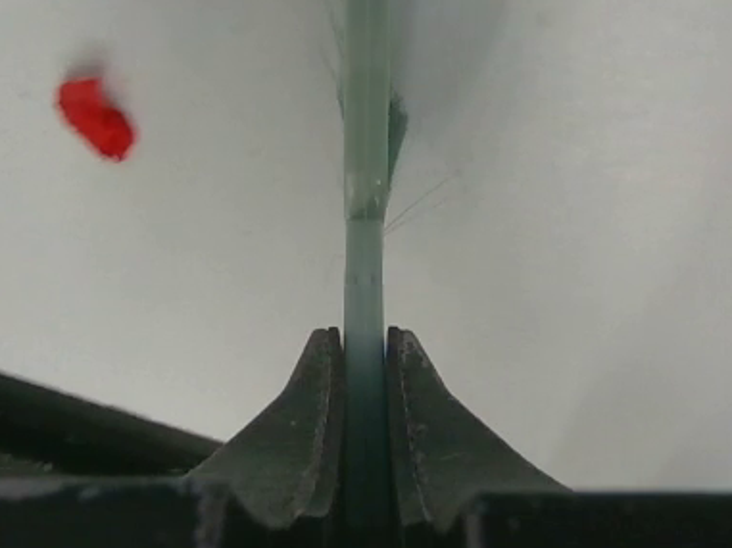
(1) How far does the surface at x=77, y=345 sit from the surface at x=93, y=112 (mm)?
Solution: About 105 mm
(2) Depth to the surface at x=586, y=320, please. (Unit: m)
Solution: About 0.297 m
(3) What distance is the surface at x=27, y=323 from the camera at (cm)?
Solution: About 33.1 cm
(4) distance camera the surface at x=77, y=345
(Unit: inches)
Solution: About 13.1 in
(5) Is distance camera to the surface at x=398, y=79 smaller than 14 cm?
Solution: No
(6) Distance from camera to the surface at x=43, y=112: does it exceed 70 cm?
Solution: No
